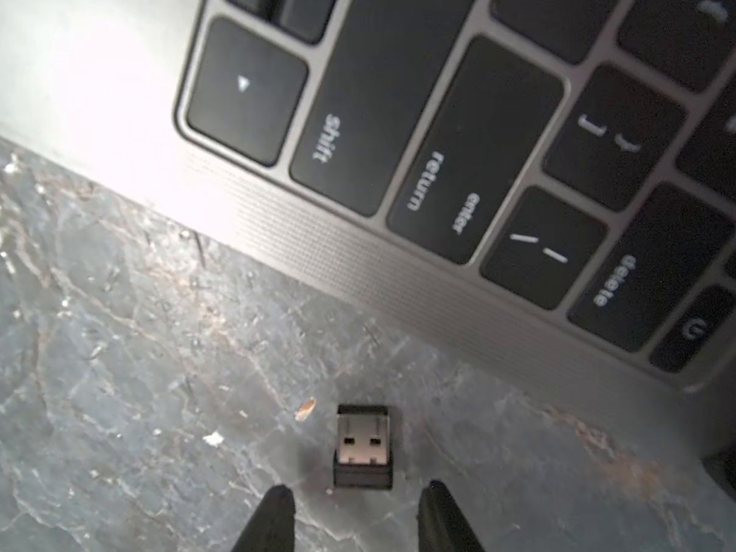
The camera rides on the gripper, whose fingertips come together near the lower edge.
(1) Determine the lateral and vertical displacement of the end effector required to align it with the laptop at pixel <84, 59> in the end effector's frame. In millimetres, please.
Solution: left 49, up 89
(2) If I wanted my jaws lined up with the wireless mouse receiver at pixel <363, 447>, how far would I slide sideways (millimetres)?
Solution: right 1
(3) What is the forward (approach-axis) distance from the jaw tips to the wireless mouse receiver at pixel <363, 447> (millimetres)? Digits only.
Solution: 7
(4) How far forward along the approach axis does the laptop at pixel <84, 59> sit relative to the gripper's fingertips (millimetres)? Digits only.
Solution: 19
